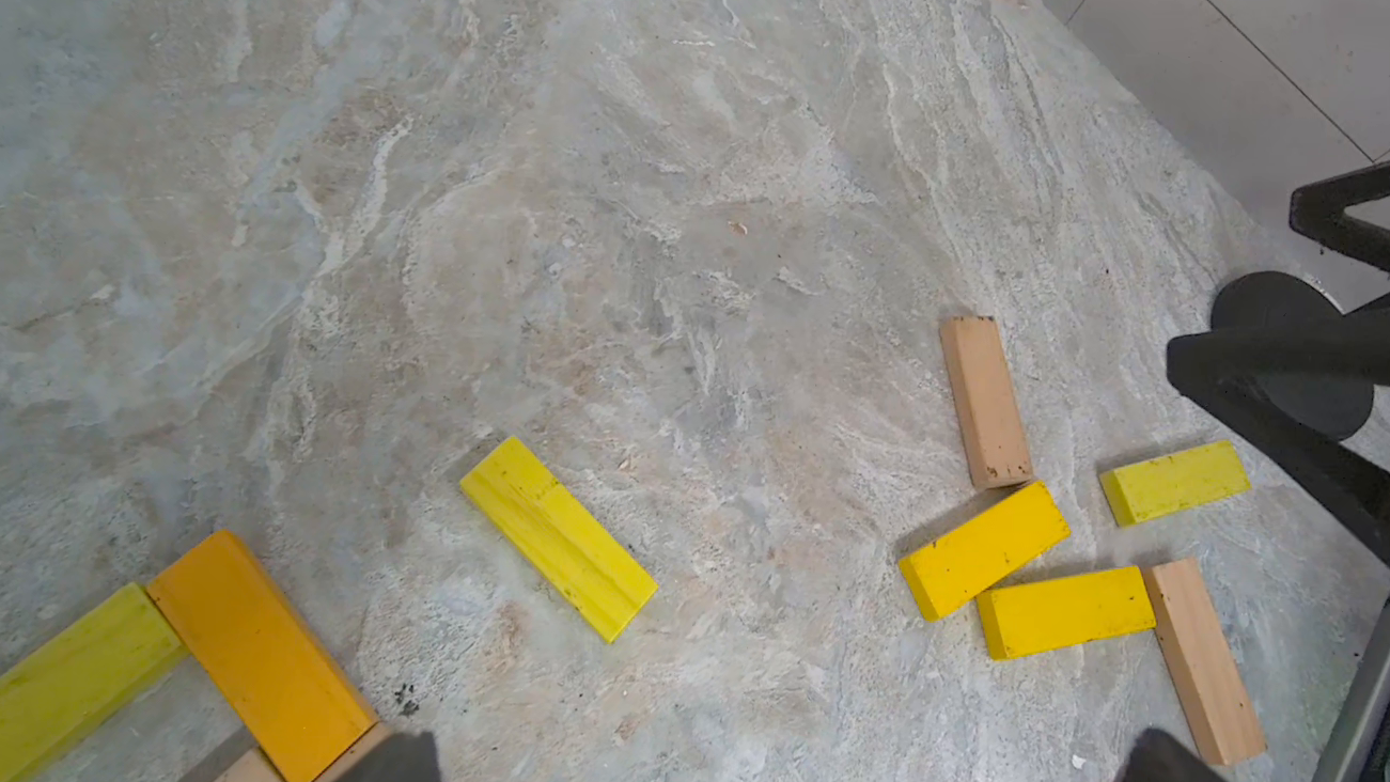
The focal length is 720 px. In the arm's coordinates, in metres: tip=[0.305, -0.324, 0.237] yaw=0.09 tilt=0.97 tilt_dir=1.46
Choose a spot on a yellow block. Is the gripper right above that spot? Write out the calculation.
Yellow block: pixel (590, 568)
Where the gripper would land: (625, 746)
Gap right in the picture ~ -0.022 m
Gap up in the picture ~ 0.060 m
Picture right, in the arm's axes = (cos(yaw), sin(yaw)) = (cos(0.09), sin(0.09)) = (0.996, 0.090)
Picture up, in the arm's axes = (-sin(yaw), cos(yaw)) = (-0.090, 0.996)
Move = gap right * picture right + gap up * picture up = -0.022 * (0.996, 0.090) + 0.060 * (-0.090, 0.996) = (-0.027, 0.058) m
Goal = tip + move = (0.305, -0.324) + (-0.027, 0.058) = (0.278, -0.266) m
Length of the move = sqrt((-0.027)**2 + 0.058**2) = 0.064 m
Lined up (within 0.02 m)? 0.064 >= 0.02, so no
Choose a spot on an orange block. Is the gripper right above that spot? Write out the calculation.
Orange block: pixel (277, 675)
Where the gripper would land: (625, 746)
Gap right in the picture ~ -0.125 m
Gap up in the picture ~ 0.021 m
Picture right, in the arm's axes = (cos(yaw), sin(yaw)) = (cos(0.09), sin(0.09)) = (0.996, 0.090)
Picture up, in the arm's axes = (-sin(yaw), cos(yaw)) = (-0.090, 0.996)
Move = gap right * picture right + gap up * picture up = -0.125 * (0.996, 0.090) + 0.021 * (-0.090, 0.996) = (-0.126, 0.010) m
Goal = tip + move = (0.305, -0.324) + (-0.126, 0.010) = (0.179, -0.314) m
Length of the move = sqrt((-0.126)**2 + 0.010**2) = 0.126 m
Lined up (within 0.02 m)? 0.126 >= 0.02, so no
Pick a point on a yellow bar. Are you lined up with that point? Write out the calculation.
Yellow bar: pixel (1039, 618)
Where the gripper would land: (625, 746)
Gap right in the picture ~ 0.190 m
Gap up in the picture ~ 0.050 m
Picture right, in the arm's axes = (cos(yaw), sin(yaw)) = (cos(0.09), sin(0.09)) = (0.996, 0.090)
Picture up, in the arm's axes = (-sin(yaw), cos(yaw)) = (-0.090, 0.996)
Move = gap right * picture right + gap up * picture up = 0.190 * (0.996, 0.090) + 0.050 * (-0.090, 0.996) = (0.185, 0.067) m
Goal = tip + move = (0.305, -0.324) + (0.185, 0.067) = (0.490, -0.257) m
Length of the move = sqrt(0.185**2 + 0.067**2) = 0.197 m
Lined up (within 0.02 m)? 0.197 >= 0.02, so no
